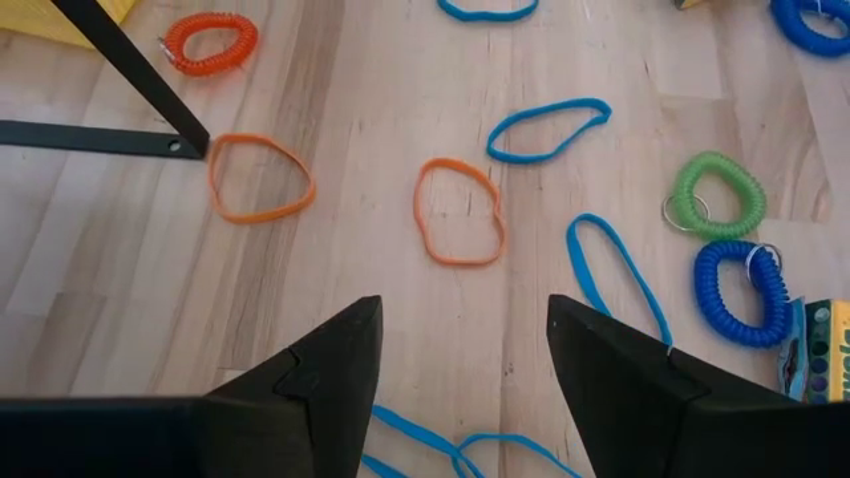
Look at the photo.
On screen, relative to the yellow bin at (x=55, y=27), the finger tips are lower.
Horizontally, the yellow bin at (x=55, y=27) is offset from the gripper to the left.
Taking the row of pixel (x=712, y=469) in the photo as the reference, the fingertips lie above it.
